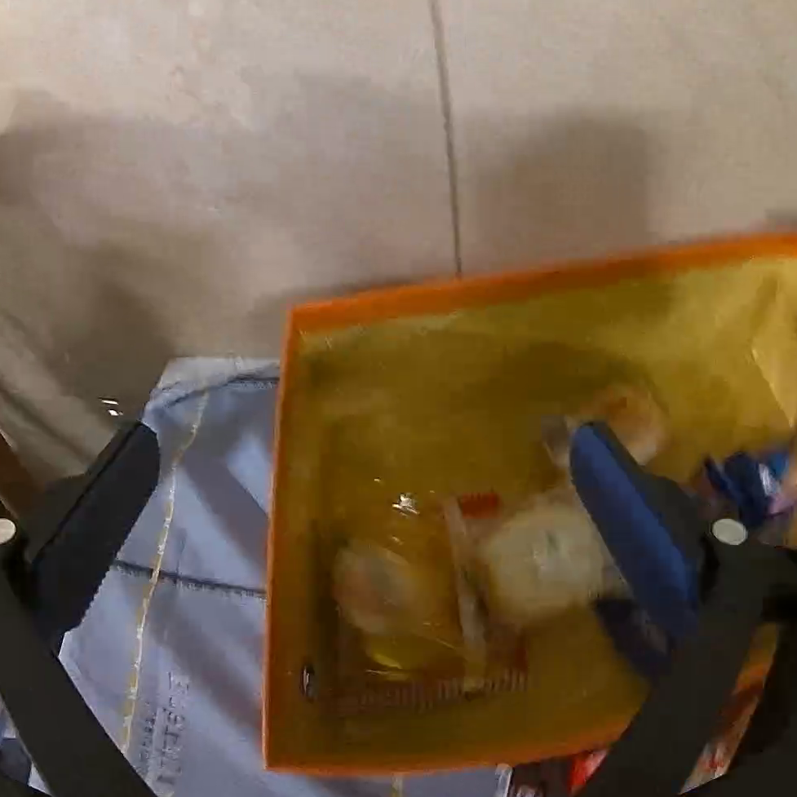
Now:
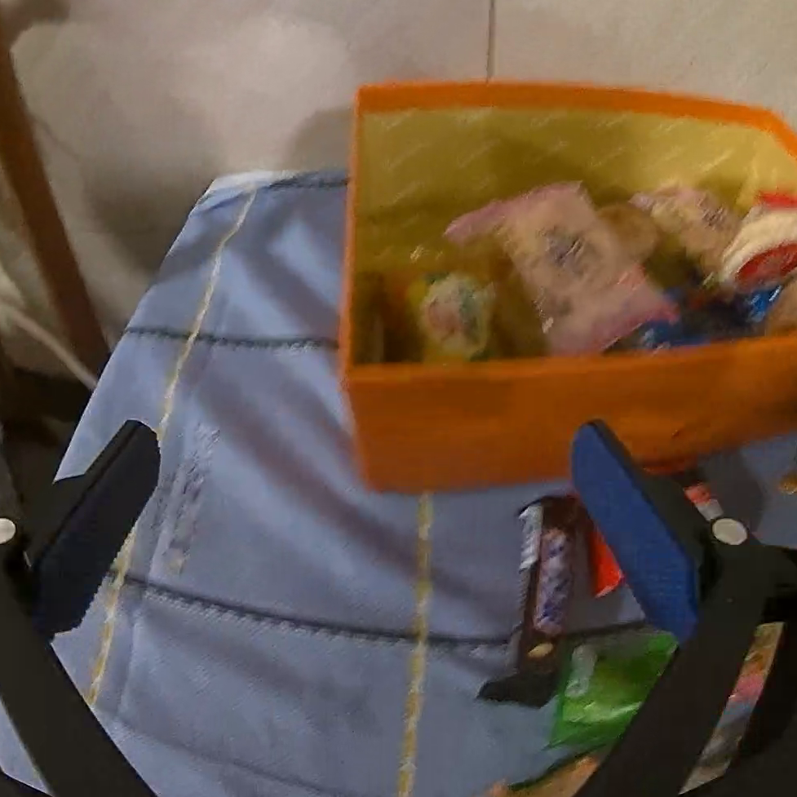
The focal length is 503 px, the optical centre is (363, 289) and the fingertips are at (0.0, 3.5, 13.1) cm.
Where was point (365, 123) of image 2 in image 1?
[301, 350]
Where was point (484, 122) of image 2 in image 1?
[449, 325]
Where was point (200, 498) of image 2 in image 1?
[180, 742]
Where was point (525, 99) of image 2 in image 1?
[499, 292]
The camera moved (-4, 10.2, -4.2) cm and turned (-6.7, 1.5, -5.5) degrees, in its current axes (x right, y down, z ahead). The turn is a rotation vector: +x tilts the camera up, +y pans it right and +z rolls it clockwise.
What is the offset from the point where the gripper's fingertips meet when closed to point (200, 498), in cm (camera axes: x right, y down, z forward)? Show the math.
Same point in image 1: (180, 742)
Lens distortion: too large to triangulate
Depth ≈ 23.9 cm
Right of the camera ≈ -8.6 cm
Down from the camera ≈ 11.0 cm
From the fingertips = (right, down, depth) - fingertips = (-8.6, 11.0, 23.9) - (0.0, 3.5, 13.1) = (-8.6, 7.5, 10.8) cm
If I closed now, would that point be between the fingertips? no
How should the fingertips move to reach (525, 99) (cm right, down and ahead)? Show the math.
Same point in image 1: (499, 292)
Lens distortion: too large to triangulate
Depth ≈ 29.6 cm
Right of the camera ≈ 10.5 cm
Down from the camera ≈ -12.3 cm
From the fingertips = (right, down, depth) - fingertips = (10.5, -12.3, 29.6) - (0.0, 3.5, 13.1) = (10.5, -15.8, 16.5) cm
If I closed now, would that point be between the fingertips? no
